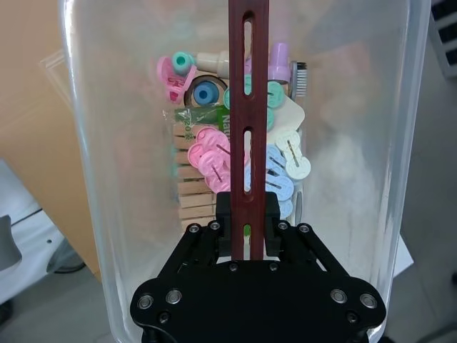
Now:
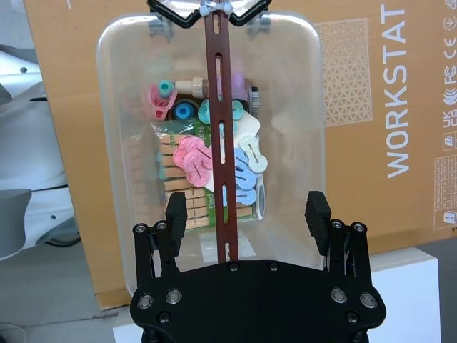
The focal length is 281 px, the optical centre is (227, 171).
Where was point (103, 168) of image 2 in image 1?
[56, 173]
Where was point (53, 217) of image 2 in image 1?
[49, 241]
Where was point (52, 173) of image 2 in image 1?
[27, 201]
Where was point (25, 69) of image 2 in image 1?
out of view
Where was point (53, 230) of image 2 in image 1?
[57, 256]
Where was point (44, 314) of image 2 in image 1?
[86, 335]
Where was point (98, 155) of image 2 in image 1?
[47, 164]
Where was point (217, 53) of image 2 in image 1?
moved
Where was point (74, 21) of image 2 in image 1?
out of view
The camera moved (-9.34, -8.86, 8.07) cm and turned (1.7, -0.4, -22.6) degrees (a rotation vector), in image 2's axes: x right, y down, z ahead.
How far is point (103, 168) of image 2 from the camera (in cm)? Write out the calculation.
Same point in image 1: (56, 173)
Lens distortion: small
Without the rotation = (56, 173) rotated by (-1.7, 0.4, 22.6) degrees = (70, 116)
Parallax in y = 116 - 168 = -52 px
Pixels from centre = 116 - 171 = -55 px
Depth = (focal length * move down - pixels from centre * move ahead) / parallax = (281 * (-8.86) - (-55) * 8.07) / (-52) = (-2489.66 - (-443.85)) / (-52) = -2045.81 / (-52) = 39.3 cm
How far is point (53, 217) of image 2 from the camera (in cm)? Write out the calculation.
Same point in image 1: (49, 241)
Lens distortion: small
Without the rotation = (49, 241) rotated by (-1.7, 0.4, 22.6) degrees = (36, 176)
Parallax in y = 176 - 217 = -41 px
Pixels from centre = 176 - 171 = 5 px
Depth = (focal length * move down - pixels from centre * move ahead) / parallax = (281 * (-8.86) - 5 * 8.07) / (-41) = (-2489.66 - 40.35) / (-41) = -2530.01 / (-41) = 61.7 cm
